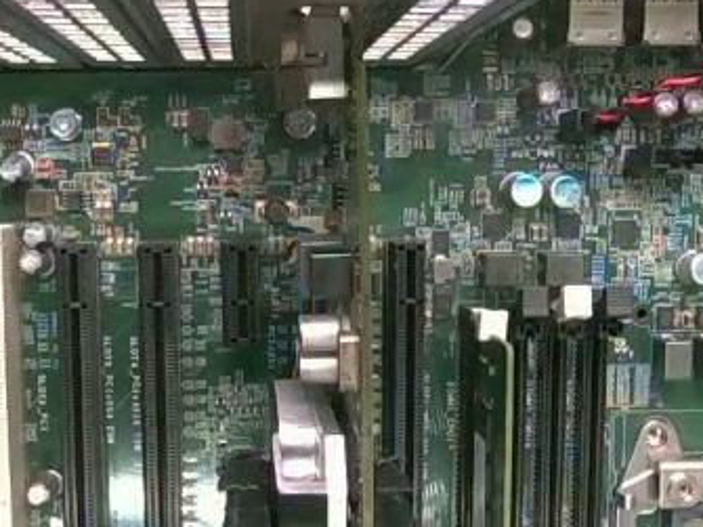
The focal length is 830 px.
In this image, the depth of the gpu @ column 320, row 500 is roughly 126mm.
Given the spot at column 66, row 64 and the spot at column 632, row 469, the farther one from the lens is the spot at column 632, row 469.
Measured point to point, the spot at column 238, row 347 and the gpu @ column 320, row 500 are 89mm apart.
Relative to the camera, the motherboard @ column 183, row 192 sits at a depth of 205mm.
